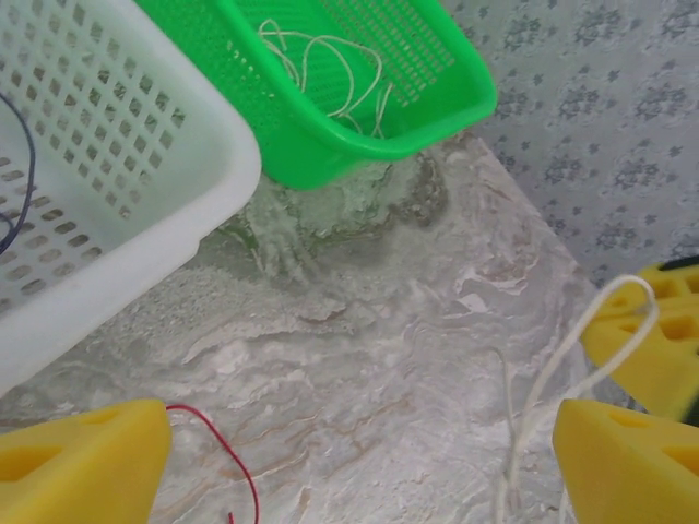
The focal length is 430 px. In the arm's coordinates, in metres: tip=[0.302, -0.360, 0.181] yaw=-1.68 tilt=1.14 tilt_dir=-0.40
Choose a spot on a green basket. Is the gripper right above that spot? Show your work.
Green basket: pixel (442, 92)
Going straight down, the gripper lands at: (183, 496)
Gap right in the picture ≈ 0.153 m
Gap up in the picture ≈ 0.358 m
Picture right, in the arm's axes = (cos(yaw), sin(yaw)) = (cos(-1.68), sin(-1.68)) = (-0.109, -0.994)
Picture up, in the arm's axes = (-sin(yaw), cos(yaw)) = (0.994, -0.109)
Move = gap right × picture right + gap up × picture up = 0.153 × (-0.109, -0.994) + 0.358 × (0.994, -0.109) = (0.339, -0.191) m
Goal = tip + move = (0.302, -0.360) + (0.339, -0.191) = (0.641, -0.551) m
Length of the move = √(0.339² + (-0.191)²) = 0.389 m
Lined up (within 0.02 m)? 0.389 ≥ 0.02, so no
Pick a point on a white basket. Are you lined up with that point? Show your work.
White basket: pixel (146, 161)
Going straight down, the gripper lands at: (183, 496)
Gap right in the picture ≈ -0.064 m
Gap up in the picture ≈ 0.137 m
Picture right, in the arm's axes = (cos(yaw), sin(yaw)) = (cos(-1.68), sin(-1.68)) = (-0.109, -0.994)
Picture up, in the arm's axes = (-sin(yaw), cos(yaw)) = (0.994, -0.109)
Move = gap right × picture right + gap up × picture up = -0.064 × (-0.109, -0.994) + 0.137 × (0.994, -0.109) = (0.143, 0.049) m
Goal = tip + move = (0.302, -0.360) + (0.143, 0.049) = (0.445, -0.311) m
Length of the move = √(0.143² + 0.049²) = 0.151 m
Lined up (within 0.02 m)? 0.151 ≥ 0.02, so no
